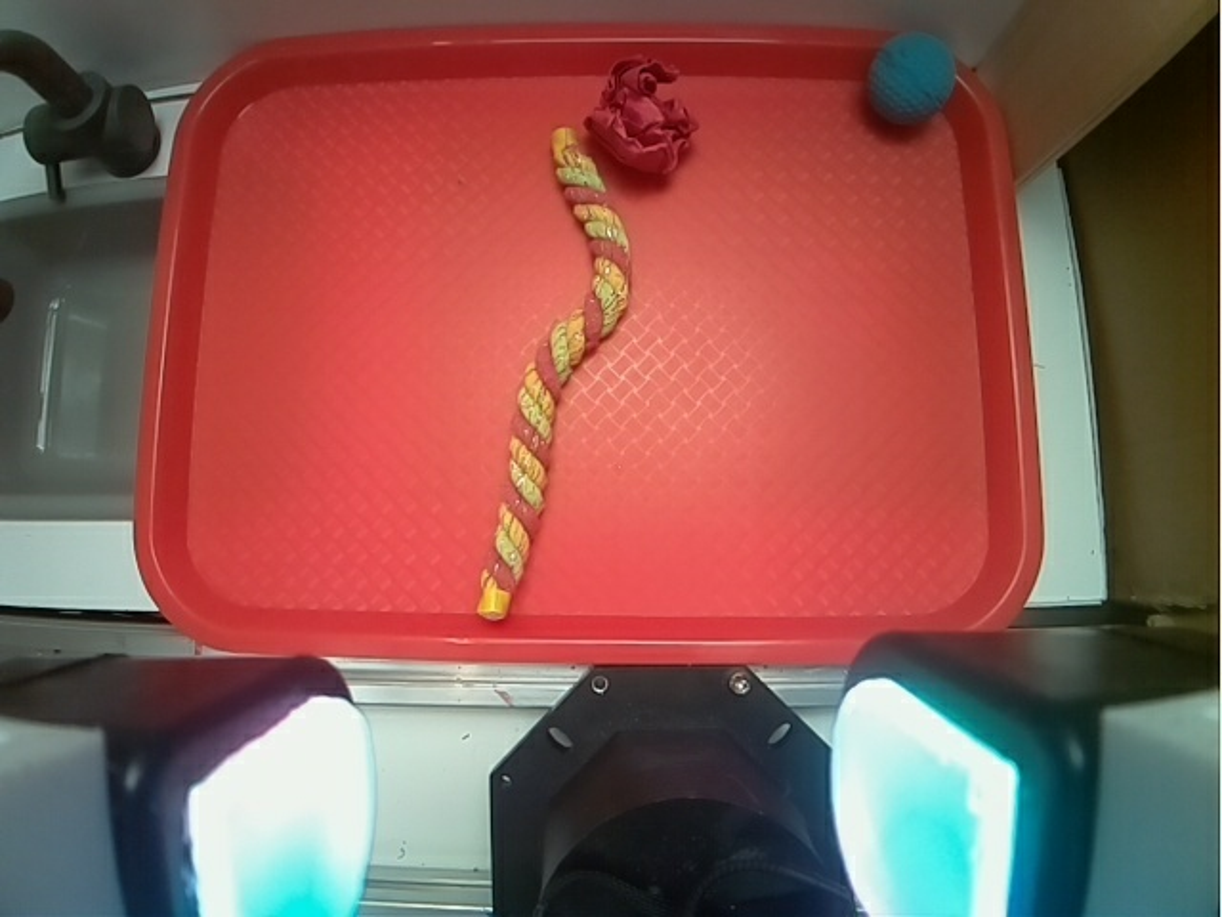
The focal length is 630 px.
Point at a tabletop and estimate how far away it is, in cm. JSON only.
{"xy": [1072, 383], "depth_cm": 28.5}
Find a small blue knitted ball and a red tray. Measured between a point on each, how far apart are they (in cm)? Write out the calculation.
Small blue knitted ball: at (915, 77), depth ~ 27.2 cm
Red tray: at (823, 438), depth ~ 28.2 cm
Gap across the image ~ 17.1 cm
Depth gap = 28.2 - 27.2 = 1.0 cm
Distance = sqrt(gap across the image**2 + depth gap**2) = sqrt(17.1**2 + 1.0**2) = 17.1 cm
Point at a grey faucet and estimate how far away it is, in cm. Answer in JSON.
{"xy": [77, 106], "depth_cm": 26.7}
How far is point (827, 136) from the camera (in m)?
0.294
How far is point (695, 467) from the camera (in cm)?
28.1
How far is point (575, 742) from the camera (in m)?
0.255
